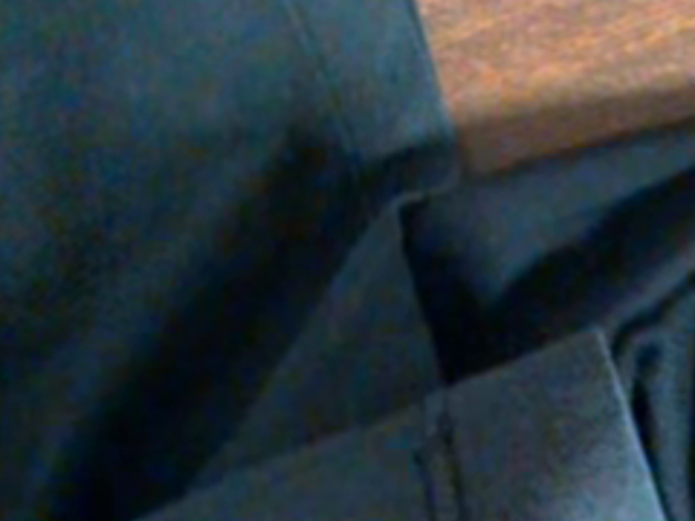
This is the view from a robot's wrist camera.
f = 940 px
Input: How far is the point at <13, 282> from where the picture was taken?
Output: approx. 21.4 centimetres
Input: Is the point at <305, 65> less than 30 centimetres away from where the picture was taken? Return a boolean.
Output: true
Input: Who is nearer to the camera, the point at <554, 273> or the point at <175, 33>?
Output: the point at <554, 273>
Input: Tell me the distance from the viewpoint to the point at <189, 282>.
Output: approx. 20.6 centimetres
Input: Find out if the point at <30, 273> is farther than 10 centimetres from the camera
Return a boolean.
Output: true
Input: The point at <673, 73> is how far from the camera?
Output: approx. 18.9 centimetres
